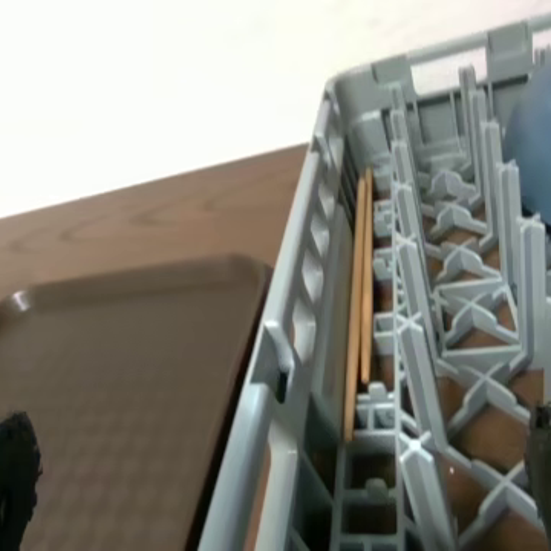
The lateral offset of the brown tray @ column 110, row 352 from the gripper fingertips is 5.0 inches left.
The brown tray lies at roughly 15.4 inches from the camera.
